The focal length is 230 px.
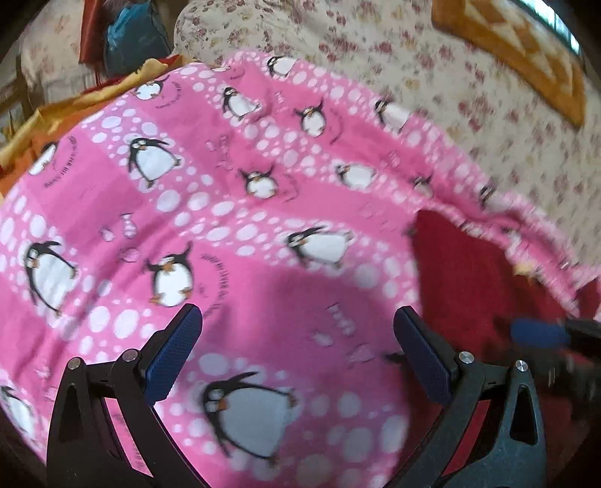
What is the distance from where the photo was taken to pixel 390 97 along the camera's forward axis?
0.941 ft

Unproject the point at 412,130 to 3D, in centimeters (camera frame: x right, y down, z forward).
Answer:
(15.9, -16.1, 26.3)

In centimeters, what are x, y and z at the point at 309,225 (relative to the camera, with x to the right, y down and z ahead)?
(1.1, -1.8, 20.8)

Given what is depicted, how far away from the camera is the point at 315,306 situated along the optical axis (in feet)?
0.486

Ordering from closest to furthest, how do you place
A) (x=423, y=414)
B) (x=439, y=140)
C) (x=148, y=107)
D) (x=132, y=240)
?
(x=423, y=414), (x=132, y=240), (x=148, y=107), (x=439, y=140)

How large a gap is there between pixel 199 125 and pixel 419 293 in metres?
0.274

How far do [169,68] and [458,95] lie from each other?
45.2cm

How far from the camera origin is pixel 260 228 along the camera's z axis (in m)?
0.205

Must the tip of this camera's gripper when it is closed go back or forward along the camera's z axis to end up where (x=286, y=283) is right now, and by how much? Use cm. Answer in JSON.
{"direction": "forward", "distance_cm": 3.0}

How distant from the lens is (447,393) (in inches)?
2.20

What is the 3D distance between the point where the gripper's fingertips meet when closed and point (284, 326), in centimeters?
1.9

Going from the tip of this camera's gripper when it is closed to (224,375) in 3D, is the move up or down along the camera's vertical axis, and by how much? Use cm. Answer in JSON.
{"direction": "down", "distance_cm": 3.9}

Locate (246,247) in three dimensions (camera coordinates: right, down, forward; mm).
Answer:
(-42, 1, 186)

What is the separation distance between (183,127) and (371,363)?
269 mm

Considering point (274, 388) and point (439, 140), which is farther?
point (439, 140)

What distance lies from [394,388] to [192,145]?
27.0 centimetres

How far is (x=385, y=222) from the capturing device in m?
0.230

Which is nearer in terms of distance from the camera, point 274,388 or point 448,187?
point 274,388

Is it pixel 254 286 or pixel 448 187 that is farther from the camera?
pixel 448 187

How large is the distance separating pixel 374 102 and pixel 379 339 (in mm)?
303

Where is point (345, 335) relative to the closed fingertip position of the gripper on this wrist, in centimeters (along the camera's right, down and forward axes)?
(3.1, 2.2, 0.7)

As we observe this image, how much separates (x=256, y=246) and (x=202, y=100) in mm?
193

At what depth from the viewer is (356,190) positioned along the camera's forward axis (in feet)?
0.867

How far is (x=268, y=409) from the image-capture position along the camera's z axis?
99 millimetres

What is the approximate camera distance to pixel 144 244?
0.159 metres

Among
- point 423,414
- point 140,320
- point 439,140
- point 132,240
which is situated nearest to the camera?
point 423,414

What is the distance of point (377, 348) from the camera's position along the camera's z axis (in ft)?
0.439
